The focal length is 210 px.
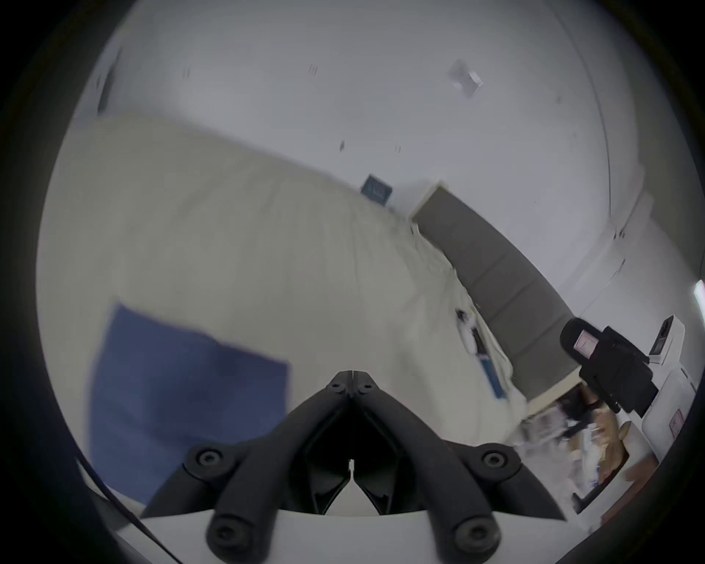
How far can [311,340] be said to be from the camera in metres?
0.311

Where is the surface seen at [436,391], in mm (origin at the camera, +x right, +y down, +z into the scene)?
(167, 218, 359)

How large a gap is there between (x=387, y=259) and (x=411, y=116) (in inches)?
34.04

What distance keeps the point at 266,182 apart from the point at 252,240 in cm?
38.9

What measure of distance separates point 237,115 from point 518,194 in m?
2.048

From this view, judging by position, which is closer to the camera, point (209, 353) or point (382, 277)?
point (209, 353)

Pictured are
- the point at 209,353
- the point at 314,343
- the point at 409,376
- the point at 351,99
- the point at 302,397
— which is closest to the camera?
the point at 209,353

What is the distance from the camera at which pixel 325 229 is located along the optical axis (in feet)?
1.980

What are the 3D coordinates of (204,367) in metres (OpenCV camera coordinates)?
(-0.170, 0.096, 0.185)

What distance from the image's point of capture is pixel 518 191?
1.266m

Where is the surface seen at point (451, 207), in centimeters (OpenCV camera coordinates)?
(52.7, -40.2, 98.9)

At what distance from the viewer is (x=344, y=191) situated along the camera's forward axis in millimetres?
1110

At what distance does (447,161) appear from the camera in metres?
1.069

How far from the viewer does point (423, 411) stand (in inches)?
12.21

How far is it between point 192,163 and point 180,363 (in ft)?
2.173

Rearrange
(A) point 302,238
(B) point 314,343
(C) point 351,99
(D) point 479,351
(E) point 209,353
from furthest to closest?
(C) point 351,99
(D) point 479,351
(A) point 302,238
(B) point 314,343
(E) point 209,353

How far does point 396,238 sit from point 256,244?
0.664 meters

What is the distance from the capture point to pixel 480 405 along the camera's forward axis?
0.377 metres

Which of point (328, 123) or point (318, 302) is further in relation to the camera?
point (328, 123)

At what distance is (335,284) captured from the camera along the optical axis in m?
0.441

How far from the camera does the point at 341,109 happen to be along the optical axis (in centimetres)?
80.0

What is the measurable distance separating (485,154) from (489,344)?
1251mm

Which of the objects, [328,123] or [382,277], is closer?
[382,277]
